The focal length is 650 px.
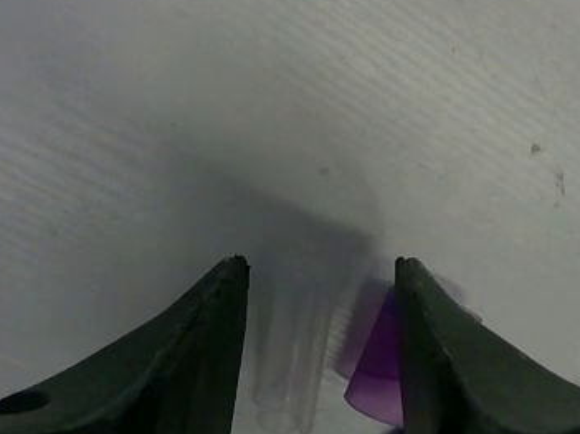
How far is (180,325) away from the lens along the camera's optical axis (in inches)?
4.18

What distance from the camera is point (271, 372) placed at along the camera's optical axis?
0.168 metres

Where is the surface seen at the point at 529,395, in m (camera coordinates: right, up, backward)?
(0.028, -0.021, -0.075)

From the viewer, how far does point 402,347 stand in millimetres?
133

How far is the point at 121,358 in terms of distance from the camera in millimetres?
94

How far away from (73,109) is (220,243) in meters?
0.045

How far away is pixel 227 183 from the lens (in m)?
0.155

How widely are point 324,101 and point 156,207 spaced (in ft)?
0.153

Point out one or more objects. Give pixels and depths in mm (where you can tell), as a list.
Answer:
- clear whitish cap (290,353)
- purple cap (379,363): 162 mm

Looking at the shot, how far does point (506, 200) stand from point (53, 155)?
0.110 meters

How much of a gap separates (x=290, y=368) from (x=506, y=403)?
0.100 m

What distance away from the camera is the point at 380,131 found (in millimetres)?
155

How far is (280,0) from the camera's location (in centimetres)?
14.6

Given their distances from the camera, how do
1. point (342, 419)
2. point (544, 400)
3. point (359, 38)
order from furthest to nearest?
point (342, 419), point (359, 38), point (544, 400)

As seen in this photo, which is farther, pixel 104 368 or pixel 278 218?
pixel 278 218

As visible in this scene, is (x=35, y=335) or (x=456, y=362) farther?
(x=35, y=335)

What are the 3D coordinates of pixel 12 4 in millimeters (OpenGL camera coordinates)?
(-59, 46, -141)

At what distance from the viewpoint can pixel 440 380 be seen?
0.275 feet
